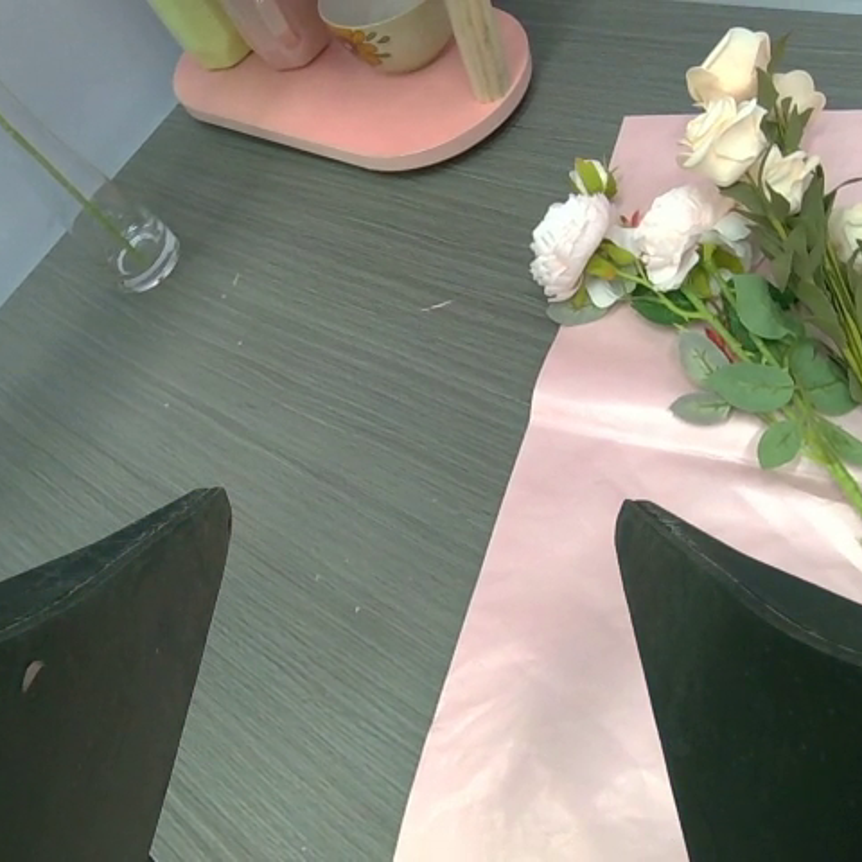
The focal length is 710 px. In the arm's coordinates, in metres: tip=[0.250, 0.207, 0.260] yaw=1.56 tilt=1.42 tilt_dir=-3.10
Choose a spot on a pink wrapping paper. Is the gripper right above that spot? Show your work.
Pink wrapping paper: at (543, 767)
Going straight down, the gripper lands at: (585, 702)
Offset right in the picture ≈ -0.023 m
Offset up in the picture ≈ -0.028 m
Picture right, in the arm's axes = (cos(yaw), sin(yaw)) = (cos(1.56), sin(1.56)) = (0.011, 1.000)
Picture up, in the arm's axes = (-sin(yaw), cos(yaw)) = (-1.000, 0.011)
Move = offset right * picture right + offset up * picture up = -0.023 * (0.011, 1.000) + (-0.028) * (-1.000, 0.011) = (0.028, -0.023) m
Target = tip + move = (0.250, 0.207) + (0.028, -0.023) = (0.278, 0.184) m
Length of the move = sqrt(0.028^2 + (-0.023)^2) = 0.036 m
Lined up (within 0.02 m)? 0.036 >= 0.02, so no
